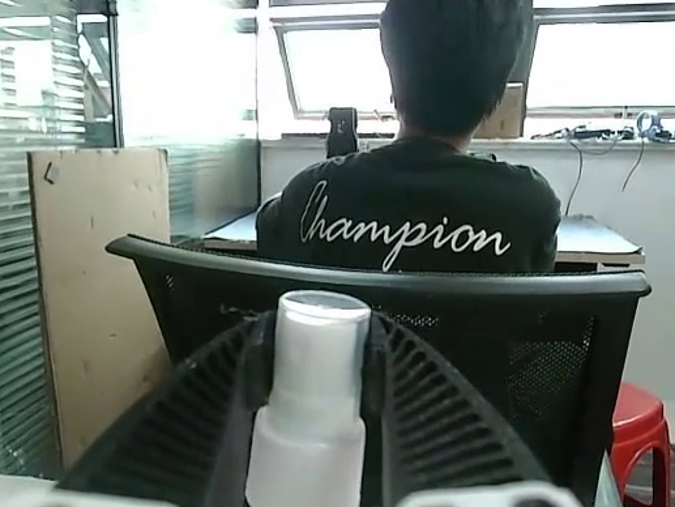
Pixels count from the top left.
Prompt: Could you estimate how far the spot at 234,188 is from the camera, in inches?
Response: 75.3 inches

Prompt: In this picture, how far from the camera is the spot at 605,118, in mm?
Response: 1884 millimetres

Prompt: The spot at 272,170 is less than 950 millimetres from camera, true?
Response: no

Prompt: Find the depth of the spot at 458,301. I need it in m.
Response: 0.435 metres

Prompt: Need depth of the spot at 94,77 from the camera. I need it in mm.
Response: 1207 millimetres

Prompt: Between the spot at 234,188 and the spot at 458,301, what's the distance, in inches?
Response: 61.3 inches

